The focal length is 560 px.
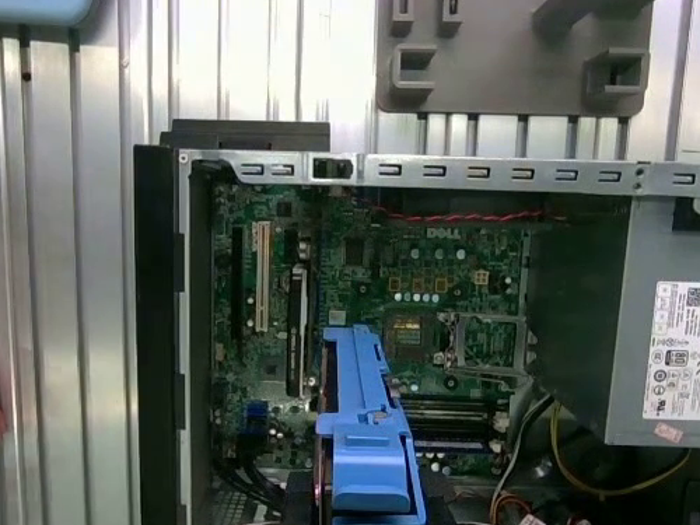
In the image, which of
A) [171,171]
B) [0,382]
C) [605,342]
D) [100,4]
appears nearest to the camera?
[171,171]

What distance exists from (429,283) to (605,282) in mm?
146

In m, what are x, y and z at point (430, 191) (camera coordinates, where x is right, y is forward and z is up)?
(0.042, 0.296, 0.037)

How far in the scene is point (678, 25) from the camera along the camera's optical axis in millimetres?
446

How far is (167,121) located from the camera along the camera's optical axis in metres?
0.446

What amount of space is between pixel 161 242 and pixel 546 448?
36.1 cm

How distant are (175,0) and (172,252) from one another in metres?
0.256

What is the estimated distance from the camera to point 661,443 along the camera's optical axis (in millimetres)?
313

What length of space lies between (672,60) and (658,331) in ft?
0.838

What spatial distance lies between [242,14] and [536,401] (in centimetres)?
39.2

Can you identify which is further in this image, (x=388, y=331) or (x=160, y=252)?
(x=388, y=331)

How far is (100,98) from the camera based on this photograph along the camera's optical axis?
1.452 ft

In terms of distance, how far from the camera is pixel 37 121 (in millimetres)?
443

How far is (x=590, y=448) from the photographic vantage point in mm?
468

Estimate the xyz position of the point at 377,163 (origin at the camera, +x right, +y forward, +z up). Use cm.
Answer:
(1.3, 27.9, 4.9)

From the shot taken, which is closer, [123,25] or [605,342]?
[605,342]

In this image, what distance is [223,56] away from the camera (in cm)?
44.1

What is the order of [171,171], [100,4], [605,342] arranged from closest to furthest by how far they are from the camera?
[171,171], [605,342], [100,4]

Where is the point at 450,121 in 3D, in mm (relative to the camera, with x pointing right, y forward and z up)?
(79, 449, 112)

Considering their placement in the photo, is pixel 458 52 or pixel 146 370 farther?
pixel 458 52

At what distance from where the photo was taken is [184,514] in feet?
0.986

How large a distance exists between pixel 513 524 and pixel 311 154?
32.5 centimetres

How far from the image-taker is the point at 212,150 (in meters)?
0.279
